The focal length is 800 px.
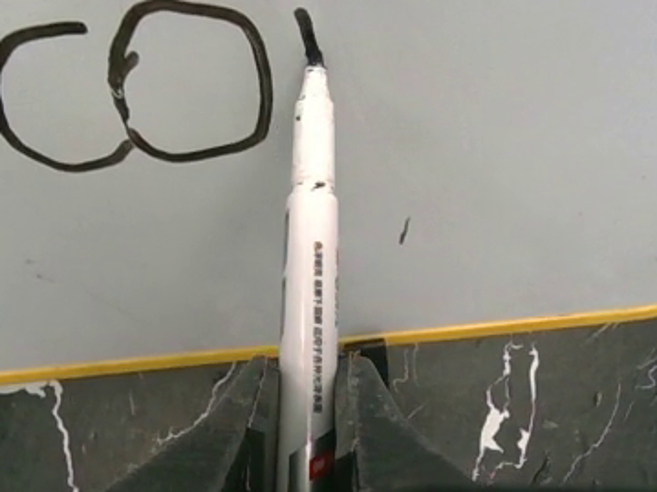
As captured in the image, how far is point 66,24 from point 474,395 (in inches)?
7.48

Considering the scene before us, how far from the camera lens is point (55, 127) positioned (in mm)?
174

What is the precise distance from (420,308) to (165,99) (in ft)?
0.348

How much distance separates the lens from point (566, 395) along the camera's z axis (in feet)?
0.929

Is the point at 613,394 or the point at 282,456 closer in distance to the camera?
the point at 282,456

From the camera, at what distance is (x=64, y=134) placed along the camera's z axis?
0.176 m

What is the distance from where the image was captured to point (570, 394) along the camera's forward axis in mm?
283

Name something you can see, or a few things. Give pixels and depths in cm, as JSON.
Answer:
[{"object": "marker", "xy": [304, 227], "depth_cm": 14.5}, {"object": "board", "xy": [599, 52], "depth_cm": 17.1}]

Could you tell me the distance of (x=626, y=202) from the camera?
210mm

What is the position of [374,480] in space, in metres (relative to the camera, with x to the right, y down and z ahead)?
(0.005, 0.026, 0.087)

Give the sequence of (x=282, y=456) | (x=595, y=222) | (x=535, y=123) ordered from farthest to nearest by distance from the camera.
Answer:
1. (x=595, y=222)
2. (x=535, y=123)
3. (x=282, y=456)

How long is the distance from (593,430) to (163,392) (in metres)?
0.155

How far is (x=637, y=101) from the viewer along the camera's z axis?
0.598ft

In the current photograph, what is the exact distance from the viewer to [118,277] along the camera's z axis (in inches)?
8.53

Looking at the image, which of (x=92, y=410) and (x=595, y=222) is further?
(x=92, y=410)

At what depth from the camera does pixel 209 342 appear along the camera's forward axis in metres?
0.247

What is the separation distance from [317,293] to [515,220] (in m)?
0.090

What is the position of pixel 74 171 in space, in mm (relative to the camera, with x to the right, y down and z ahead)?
(-58, -17, 185)
